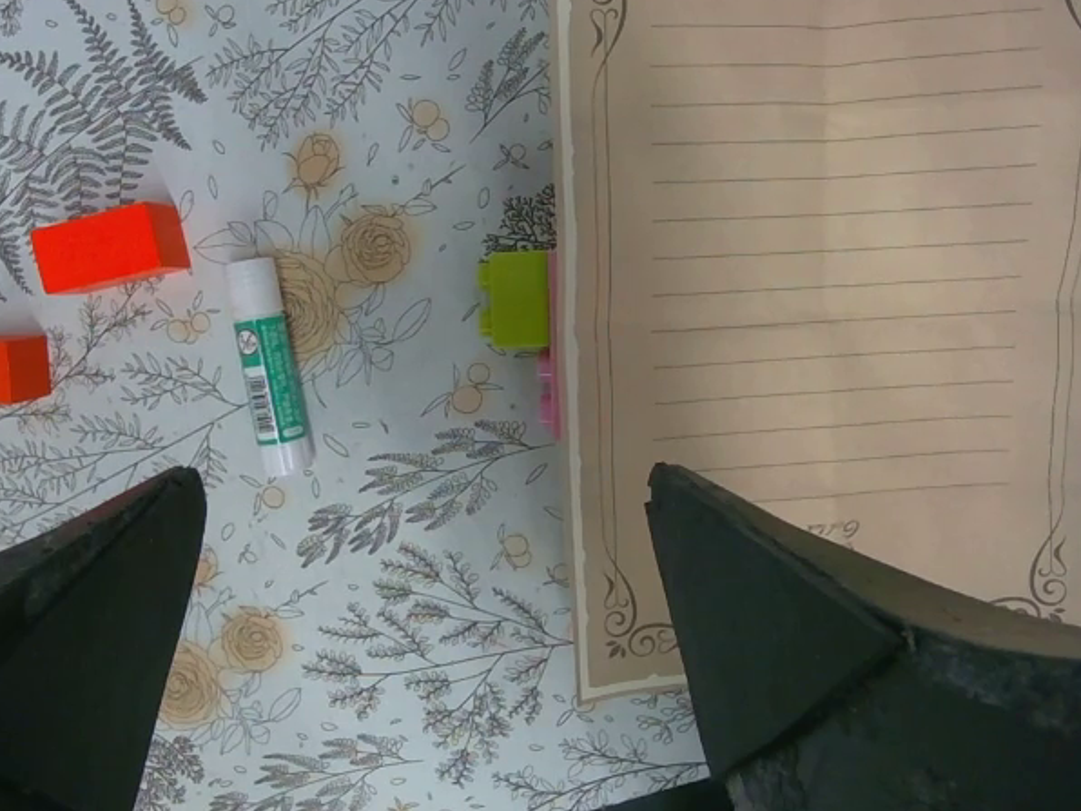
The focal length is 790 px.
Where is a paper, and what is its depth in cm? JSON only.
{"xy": [851, 107], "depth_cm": 25.8}
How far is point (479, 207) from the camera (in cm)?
28.9
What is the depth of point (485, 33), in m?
0.280
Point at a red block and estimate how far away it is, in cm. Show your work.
Location: (113, 247)
Edge pixels: (36, 264), (181, 232)
Size in pixels = √((181 − 36)² + (264 − 232)²) = 148 px
Real size ≈ 5.5 cm
Depth = focal length × real size / size in pixels = 790 × 5.5 / 148 = 29.4 cm
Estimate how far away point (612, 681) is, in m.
0.267
